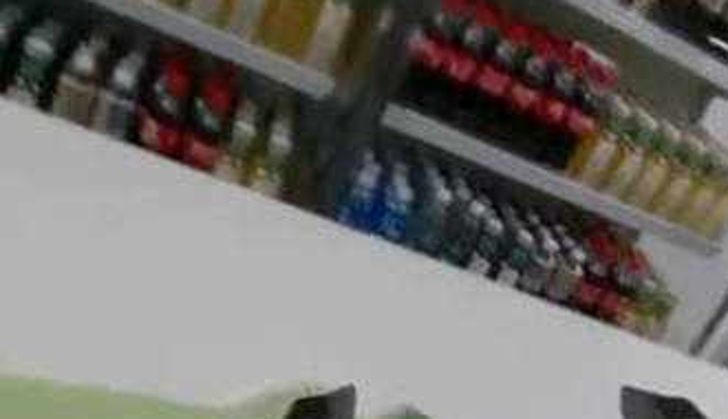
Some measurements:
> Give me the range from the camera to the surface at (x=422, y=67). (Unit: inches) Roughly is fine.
roughly 55 in
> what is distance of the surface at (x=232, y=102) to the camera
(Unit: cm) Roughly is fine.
roughly 146 cm
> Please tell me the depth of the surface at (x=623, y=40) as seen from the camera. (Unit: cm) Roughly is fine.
roughly 173 cm
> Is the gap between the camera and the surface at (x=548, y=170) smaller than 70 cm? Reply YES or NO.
NO
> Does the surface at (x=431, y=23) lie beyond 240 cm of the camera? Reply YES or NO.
NO
